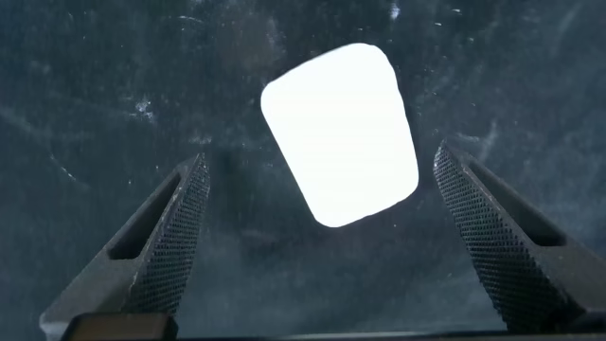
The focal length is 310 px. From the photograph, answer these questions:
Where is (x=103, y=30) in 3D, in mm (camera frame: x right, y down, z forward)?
(-76, -54, 119)

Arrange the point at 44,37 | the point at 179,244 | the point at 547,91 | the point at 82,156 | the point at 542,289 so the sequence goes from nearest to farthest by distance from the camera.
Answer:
1. the point at 542,289
2. the point at 179,244
3. the point at 44,37
4. the point at 82,156
5. the point at 547,91

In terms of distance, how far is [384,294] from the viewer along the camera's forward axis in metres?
0.231

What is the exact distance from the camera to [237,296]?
0.662ft

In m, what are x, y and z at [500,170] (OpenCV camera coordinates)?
(0.129, 0.001, 0.193)

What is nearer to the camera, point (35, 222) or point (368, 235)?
point (35, 222)

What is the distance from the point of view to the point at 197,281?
0.621 ft

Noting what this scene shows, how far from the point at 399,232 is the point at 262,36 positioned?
147 mm

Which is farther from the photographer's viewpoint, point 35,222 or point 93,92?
point 35,222

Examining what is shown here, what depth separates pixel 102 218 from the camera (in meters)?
0.157

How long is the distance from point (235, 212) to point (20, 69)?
111 mm

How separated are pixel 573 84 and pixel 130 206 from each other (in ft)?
0.829

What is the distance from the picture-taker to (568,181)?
0.688 feet

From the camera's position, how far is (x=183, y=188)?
9.7 centimetres

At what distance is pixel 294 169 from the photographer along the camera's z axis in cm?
15.5

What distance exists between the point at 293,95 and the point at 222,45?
36mm

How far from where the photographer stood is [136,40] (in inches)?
4.82

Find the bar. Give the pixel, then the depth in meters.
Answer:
[342,133], 0.150 meters
